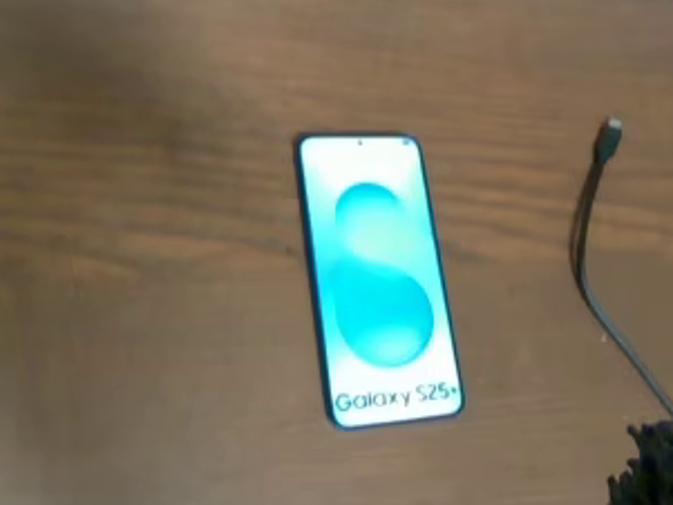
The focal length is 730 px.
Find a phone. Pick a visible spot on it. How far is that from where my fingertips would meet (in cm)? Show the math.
Where the fingertips would meet: pixel (279, 465), depth ≈ 9.5 cm
Phone: pixel (374, 244), depth ≈ 39.2 cm
Forward = object depth − fingertip depth = 39.2 − 9.5 = 29.7 cm
Right of the fingertips ≈ 4.8 cm
Down from the fingertips ≈ -1.4 cm
Total distance = √(forward² + right² + down²) = √(29.7² + 4.8² + (-1.4)²) = 30.1 cm
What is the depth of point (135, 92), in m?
0.389
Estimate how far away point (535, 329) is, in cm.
41.6
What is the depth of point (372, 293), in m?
0.384
